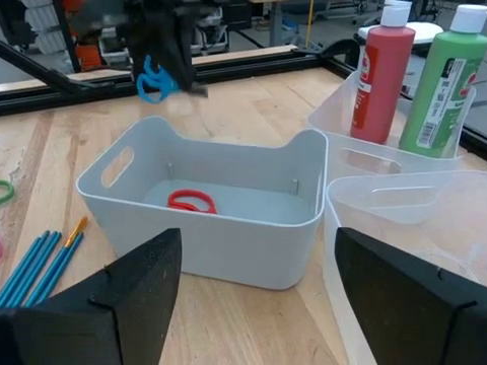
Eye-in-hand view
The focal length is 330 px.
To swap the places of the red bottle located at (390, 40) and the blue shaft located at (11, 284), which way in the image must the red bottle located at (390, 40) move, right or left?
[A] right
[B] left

B

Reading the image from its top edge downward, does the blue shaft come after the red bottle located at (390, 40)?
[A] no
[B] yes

B

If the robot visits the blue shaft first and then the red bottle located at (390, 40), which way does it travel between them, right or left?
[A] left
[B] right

B

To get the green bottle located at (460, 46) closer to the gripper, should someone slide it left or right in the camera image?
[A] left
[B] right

A

